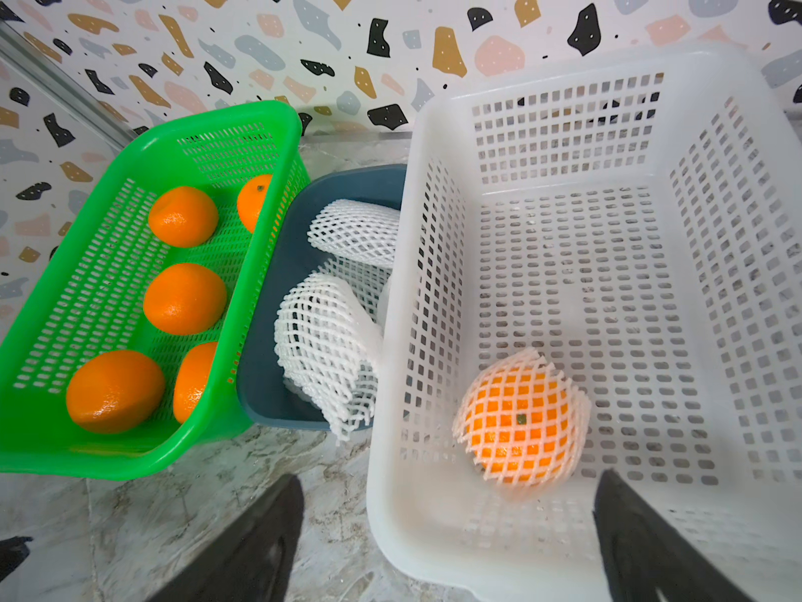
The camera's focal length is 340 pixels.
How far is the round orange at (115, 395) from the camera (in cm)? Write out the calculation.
True size ≈ 7.3 cm
Edge pixels: (101, 355), (128, 429)
Size in pixels = √((128 − 101)² + (429 − 355)²) = 79 px
Depth = focal length × true size ÷ size in pixels = 340 × 7.3 ÷ 79 = 31.4 cm
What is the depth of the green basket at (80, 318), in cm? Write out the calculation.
True size ≈ 38.2 cm
Edge pixels: (96, 477), (182, 119)
Size in pixels = √((182 − 96)² + (477 − 119)²) = 368 px
Depth = focal length × true size ÷ size in pixels = 340 × 38.2 ÷ 368 = 35.3 cm
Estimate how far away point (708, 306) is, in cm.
26.6
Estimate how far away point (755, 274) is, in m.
0.227
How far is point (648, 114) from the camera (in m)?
0.301
